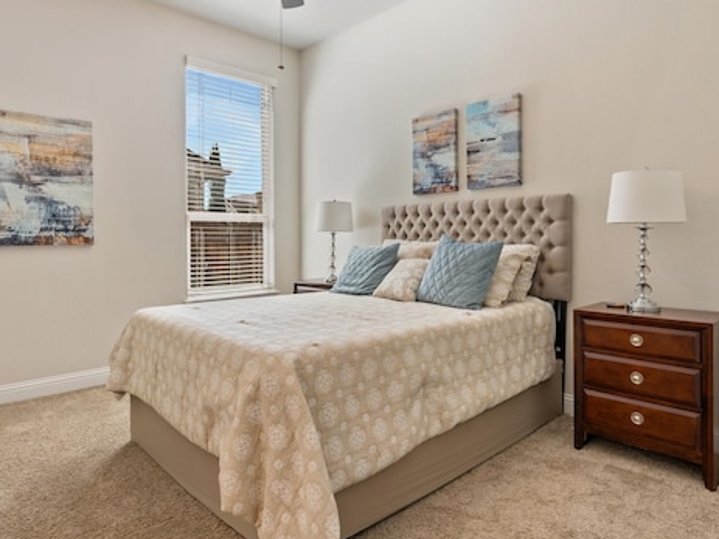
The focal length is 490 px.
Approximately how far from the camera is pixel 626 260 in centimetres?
288

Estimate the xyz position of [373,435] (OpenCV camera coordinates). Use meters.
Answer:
(0.05, 0.62, 1.86)

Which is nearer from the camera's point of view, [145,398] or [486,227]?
[145,398]

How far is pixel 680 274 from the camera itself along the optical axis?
8.77 ft

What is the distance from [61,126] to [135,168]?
0.60 m

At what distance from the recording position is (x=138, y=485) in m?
2.34

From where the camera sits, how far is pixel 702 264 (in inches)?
102

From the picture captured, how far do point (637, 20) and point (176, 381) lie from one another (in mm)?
3162

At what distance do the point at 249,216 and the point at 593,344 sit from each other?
3.40 metres

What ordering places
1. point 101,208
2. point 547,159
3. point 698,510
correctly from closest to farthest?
point 698,510
point 547,159
point 101,208

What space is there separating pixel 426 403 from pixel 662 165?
75.9 inches

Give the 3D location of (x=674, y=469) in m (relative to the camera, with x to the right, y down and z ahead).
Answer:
(1.53, 0.97, 2.38)

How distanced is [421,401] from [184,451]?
1.09m

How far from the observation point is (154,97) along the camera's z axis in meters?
4.14

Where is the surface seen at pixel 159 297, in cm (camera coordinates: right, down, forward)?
(-173, 24, 428)

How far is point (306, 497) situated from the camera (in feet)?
5.08

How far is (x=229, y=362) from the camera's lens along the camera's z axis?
187 cm

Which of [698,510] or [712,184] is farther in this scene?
[712,184]

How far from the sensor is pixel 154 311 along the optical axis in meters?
2.67

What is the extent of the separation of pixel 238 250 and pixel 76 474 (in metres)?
2.68

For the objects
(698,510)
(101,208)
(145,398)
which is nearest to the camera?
(698,510)

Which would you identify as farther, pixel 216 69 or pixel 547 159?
pixel 216 69

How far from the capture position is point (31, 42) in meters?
3.52
